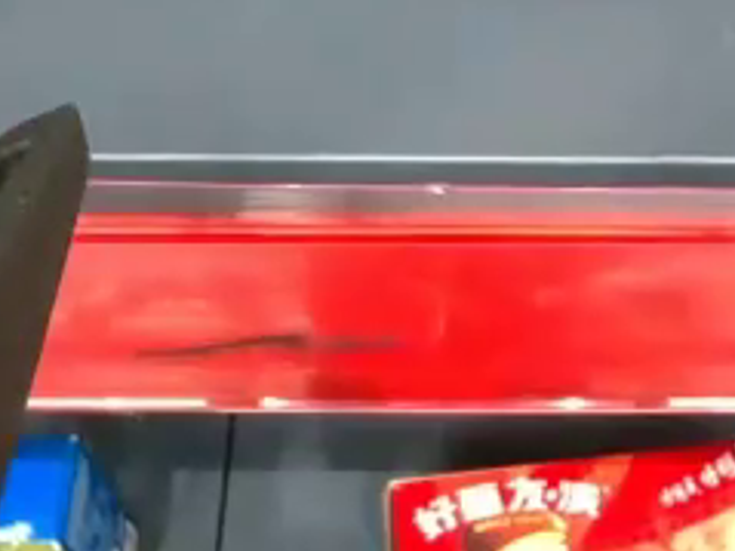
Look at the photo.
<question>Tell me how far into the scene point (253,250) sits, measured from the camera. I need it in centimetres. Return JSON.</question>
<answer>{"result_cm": 17.1}</answer>
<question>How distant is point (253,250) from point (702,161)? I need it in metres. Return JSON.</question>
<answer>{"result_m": 0.077}</answer>
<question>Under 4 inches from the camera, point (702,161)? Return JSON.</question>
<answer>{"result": false}</answer>
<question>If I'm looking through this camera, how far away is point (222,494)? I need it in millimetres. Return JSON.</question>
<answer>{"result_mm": 570}</answer>
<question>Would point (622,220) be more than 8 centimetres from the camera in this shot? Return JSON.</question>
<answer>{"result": true}</answer>
